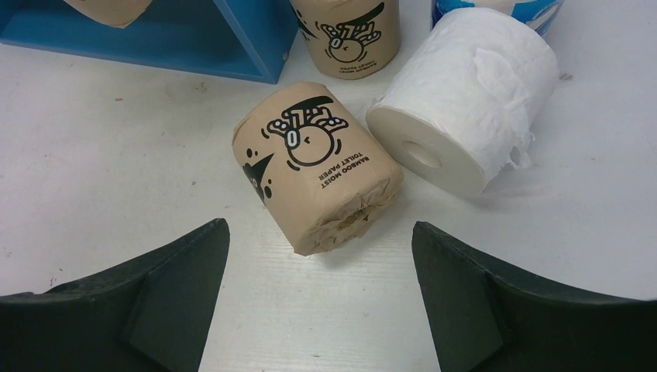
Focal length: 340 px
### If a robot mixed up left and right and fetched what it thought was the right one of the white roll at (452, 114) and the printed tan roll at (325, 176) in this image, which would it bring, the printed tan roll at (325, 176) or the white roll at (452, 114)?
the printed tan roll

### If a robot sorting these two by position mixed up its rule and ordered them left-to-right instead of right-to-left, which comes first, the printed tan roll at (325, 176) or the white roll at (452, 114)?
the printed tan roll

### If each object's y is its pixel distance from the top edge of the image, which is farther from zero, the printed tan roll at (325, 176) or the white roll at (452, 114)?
the printed tan roll

